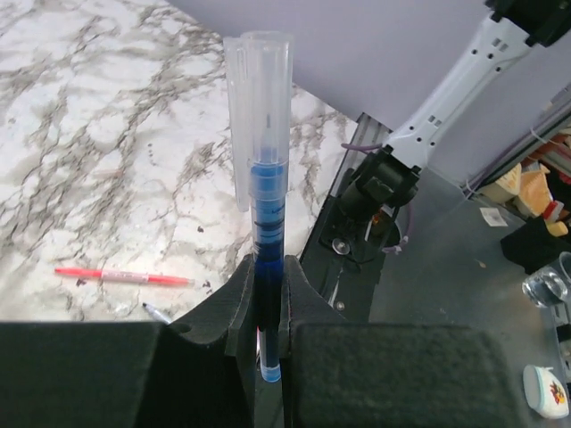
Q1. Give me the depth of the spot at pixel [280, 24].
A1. 72.5 cm.

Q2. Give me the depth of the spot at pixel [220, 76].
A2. 67.5 cm.

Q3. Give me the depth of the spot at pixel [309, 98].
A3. 75.9 cm.

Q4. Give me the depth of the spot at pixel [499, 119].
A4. 69.5 cm.

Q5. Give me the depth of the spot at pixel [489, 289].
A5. 64.7 cm.

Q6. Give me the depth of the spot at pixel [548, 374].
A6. 54.6 cm.

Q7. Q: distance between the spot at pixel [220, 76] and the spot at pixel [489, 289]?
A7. 65.1 cm.

